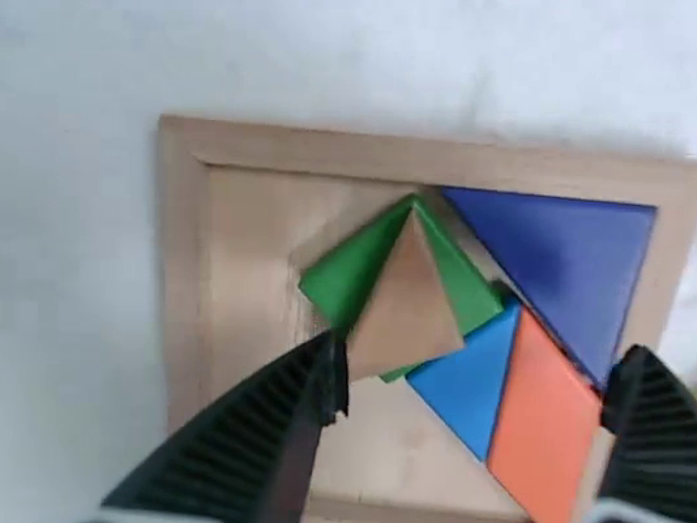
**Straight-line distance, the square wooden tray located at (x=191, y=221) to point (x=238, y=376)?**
Around 4.7 cm

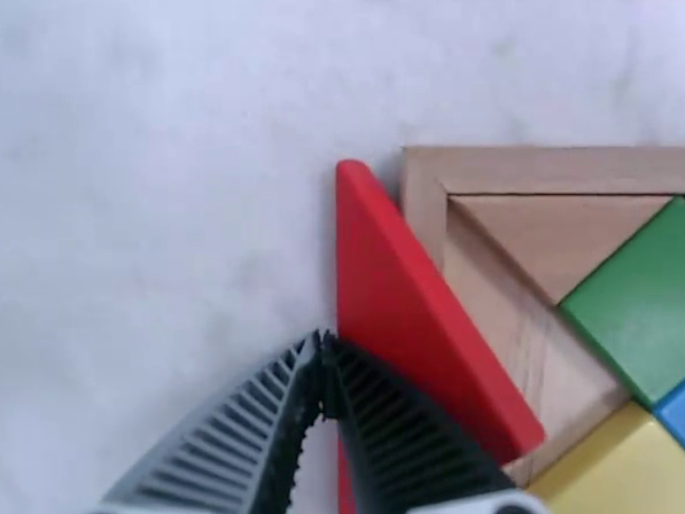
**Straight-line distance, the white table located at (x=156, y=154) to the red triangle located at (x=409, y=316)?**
Around 5.8 cm

